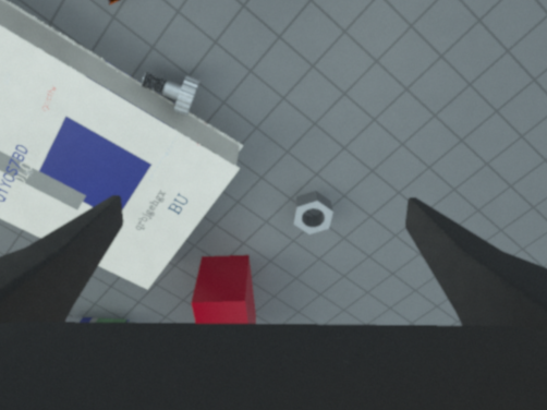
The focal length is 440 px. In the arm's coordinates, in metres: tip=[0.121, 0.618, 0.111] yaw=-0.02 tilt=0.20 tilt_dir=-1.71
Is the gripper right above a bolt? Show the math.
Bolt: at (173, 91)
Going straight down, the gripper lands at: (270, 81)
Offset right in the image: about -0.058 m
Offset up in the image: about -0.002 m
Image right, in the arm's axes = (cos(yaw), sin(yaw)) = (cos(-0.02), sin(-0.02)) = (1.000, -0.020)
Image up, in the arm's axes = (-sin(yaw), cos(yaw)) = (0.020, 1.000)
Move = offset right * image right + offset up * image up = -0.058 * (1.000, -0.020) + (-0.002) * (0.020, 1.000) = (-0.058, -0.001) m
Target = tip + move = (0.121, 0.618) + (-0.058, -0.001) = (0.063, 0.617) m
Length of the move = sqrt((-0.058)^2 + (-0.001)^2) = 0.058 m
Lined up (within 0.02 m)? 0.058 >= 0.02, so no
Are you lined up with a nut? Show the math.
Nut: at (313, 220)
Going straight down, the gripper lands at: (270, 81)
Offset right in the image: about 0.033 m
Offset up in the image: about -0.104 m
Image right, in the arm's axes = (cos(yaw), sin(yaw)) = (cos(-0.02), sin(-0.02)) = (1.000, -0.020)
Image up, in the arm's axes = (-sin(yaw), cos(yaw)) = (0.020, 1.000)
Move = offset right * image right + offset up * image up = 0.033 * (1.000, -0.020) + (-0.104) * (0.020, 1.000) = (0.031, -0.105) m
Target = tip + move = (0.121, 0.618) + (0.031, -0.105) = (0.152, 0.513) m
Length of the move = sqrt(0.031^2 + (-0.105)^2) = 0.109 m
Lined up (within 0.02 m)? 0.109 >= 0.02, so no
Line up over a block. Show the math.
Block: at (223, 290)
Going straight down, the gripper lands at: (270, 81)
Offset right in the image: about -0.031 m
Offset up in the image: about -0.144 m
Image right, in the arm's axes = (cos(yaw), sin(yaw)) = (cos(-0.02), sin(-0.02)) = (1.000, -0.020)
Image up, in the arm's axes = (-sin(yaw), cos(yaw)) = (0.020, 1.000)
Move = offset right * image right + offset up * image up = -0.031 * (1.000, -0.020) + (-0.144) * (0.020, 1.000) = (-0.034, -0.143) m
Target = tip + move = (0.121, 0.618) + (-0.034, -0.143) = (0.087, 0.475) m
Length of the move = sqrt((-0.034)^2 + (-0.143)^2) = 0.147 m
Lined up before the move (within 0.02 m)? 0.147 >= 0.02, so no
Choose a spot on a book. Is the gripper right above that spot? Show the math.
Book: at (57, 132)
Going straight down, the gripper lands at: (270, 81)
Offset right in the image: about -0.127 m
Offset up in the image: about -0.024 m
Image right, in the arm's axes = (cos(yaw), sin(yaw)) = (cos(-0.02), sin(-0.02)) = (1.000, -0.020)
Image up, in the arm's axes = (-sin(yaw), cos(yaw)) = (0.020, 1.000)
Move = offset right * image right + offset up * image up = -0.127 * (1.000, -0.020) + (-0.024) * (0.020, 1.000) = (-0.127, -0.021) m
Target = tip + move = (0.121, 0.618) + (-0.127, -0.021) = (-0.006, 0.597) m
Length of the move = sqrt((-0.127)^2 + (-0.021)^2) = 0.129 m
Lined up (within 0.02 m)? 0.129 >= 0.02, so no
